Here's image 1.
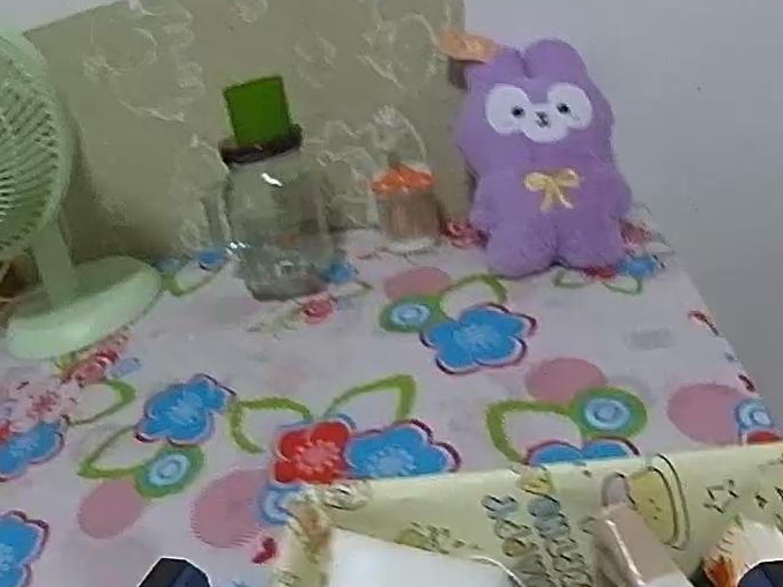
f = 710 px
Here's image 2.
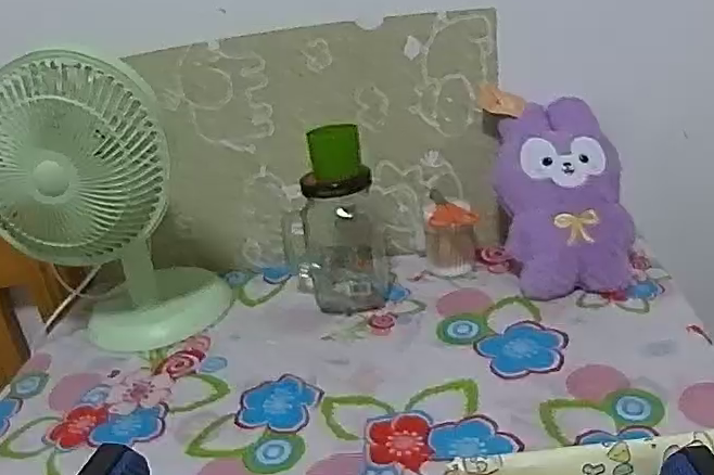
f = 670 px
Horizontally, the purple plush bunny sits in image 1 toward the right.
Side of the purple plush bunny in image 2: right.
